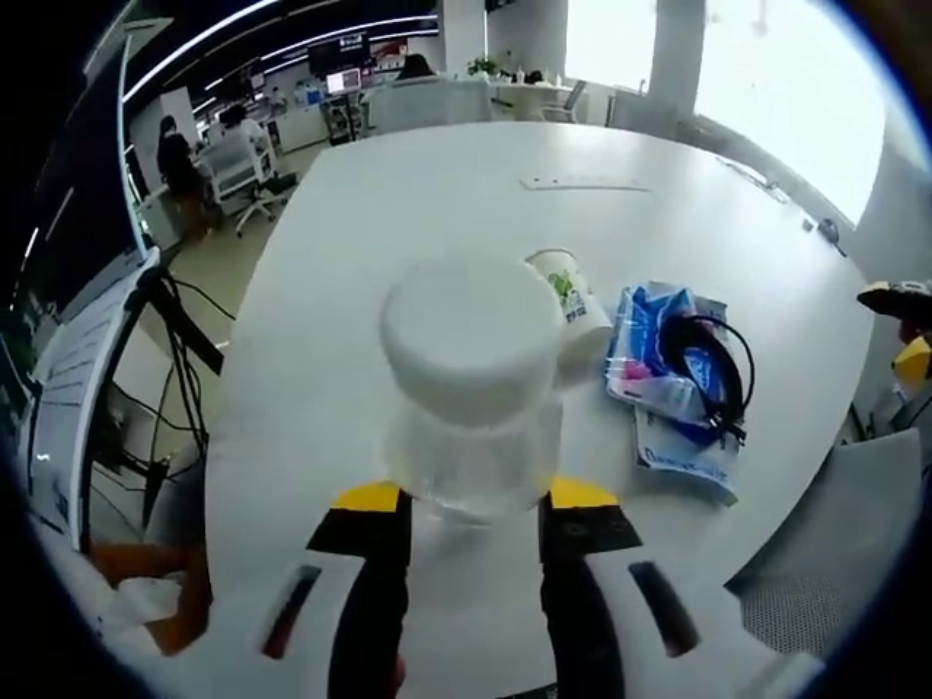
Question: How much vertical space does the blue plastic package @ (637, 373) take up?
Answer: 0.044 m

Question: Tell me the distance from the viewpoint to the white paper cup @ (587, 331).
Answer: 0.206 m

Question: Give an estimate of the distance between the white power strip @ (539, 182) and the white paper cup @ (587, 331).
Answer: 0.387 m

